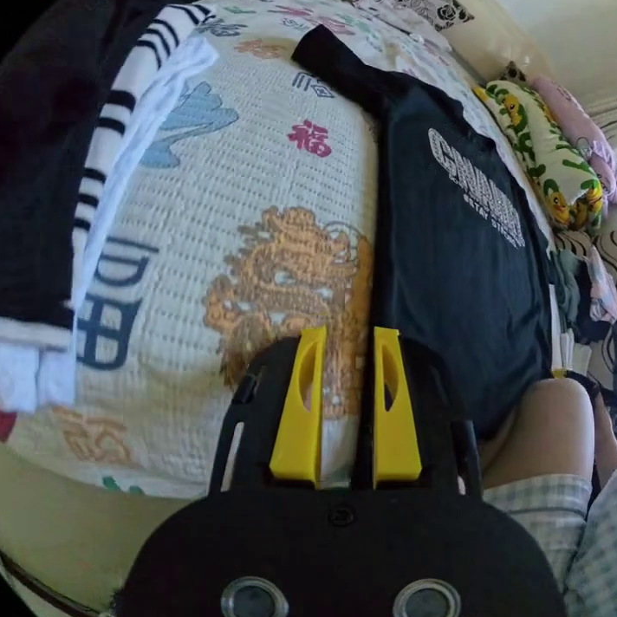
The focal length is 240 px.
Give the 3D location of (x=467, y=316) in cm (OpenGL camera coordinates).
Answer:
(18.2, -0.7, -24.1)

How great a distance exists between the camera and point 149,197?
0.14 metres

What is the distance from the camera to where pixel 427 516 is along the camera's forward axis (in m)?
0.04

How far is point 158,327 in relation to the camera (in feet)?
0.40

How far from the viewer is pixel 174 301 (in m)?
0.13

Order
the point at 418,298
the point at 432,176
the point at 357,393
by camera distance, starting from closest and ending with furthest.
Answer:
the point at 357,393 → the point at 418,298 → the point at 432,176

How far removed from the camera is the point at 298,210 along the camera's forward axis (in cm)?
18.3

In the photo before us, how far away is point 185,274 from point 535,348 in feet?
1.78

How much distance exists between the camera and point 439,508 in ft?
0.13

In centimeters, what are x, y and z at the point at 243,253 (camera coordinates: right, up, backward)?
(-4.3, 3.6, -15.8)

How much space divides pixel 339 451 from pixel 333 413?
0.03 meters

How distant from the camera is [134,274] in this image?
0.12 meters

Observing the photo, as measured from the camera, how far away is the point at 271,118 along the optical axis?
0.19 meters

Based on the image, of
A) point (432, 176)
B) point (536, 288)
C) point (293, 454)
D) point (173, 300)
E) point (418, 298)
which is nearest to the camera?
point (293, 454)

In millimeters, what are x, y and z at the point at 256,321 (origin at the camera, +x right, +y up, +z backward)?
(-33, -7, -150)

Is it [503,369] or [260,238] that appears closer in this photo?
[260,238]

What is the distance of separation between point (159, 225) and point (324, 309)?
4.88 inches

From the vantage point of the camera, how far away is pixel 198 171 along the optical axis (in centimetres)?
15.4

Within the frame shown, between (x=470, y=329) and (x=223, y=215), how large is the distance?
27.2 centimetres

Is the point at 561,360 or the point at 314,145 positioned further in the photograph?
the point at 561,360

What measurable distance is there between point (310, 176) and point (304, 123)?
6.8cm

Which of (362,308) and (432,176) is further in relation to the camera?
(432,176)

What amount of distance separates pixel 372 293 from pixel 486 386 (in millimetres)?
207
